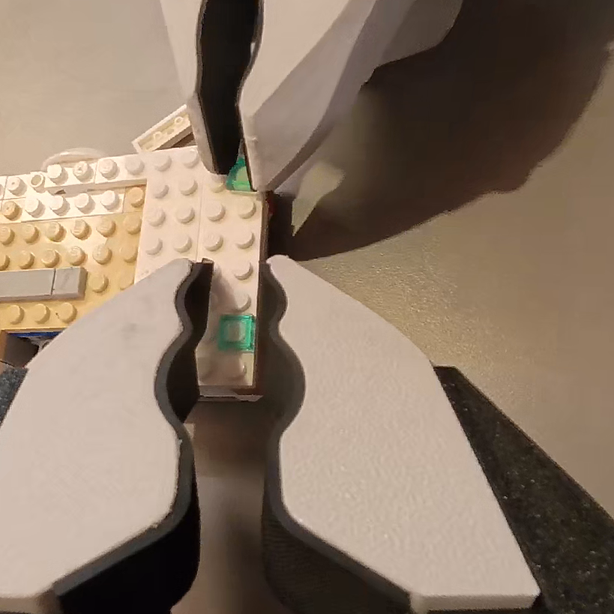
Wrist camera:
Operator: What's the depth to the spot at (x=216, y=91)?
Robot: ~138 millimeters
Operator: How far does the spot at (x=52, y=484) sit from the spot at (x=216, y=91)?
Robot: ~98 millimeters
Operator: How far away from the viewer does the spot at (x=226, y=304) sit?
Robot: ~140 millimeters
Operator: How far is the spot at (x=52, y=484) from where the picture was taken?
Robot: ~71 millimeters
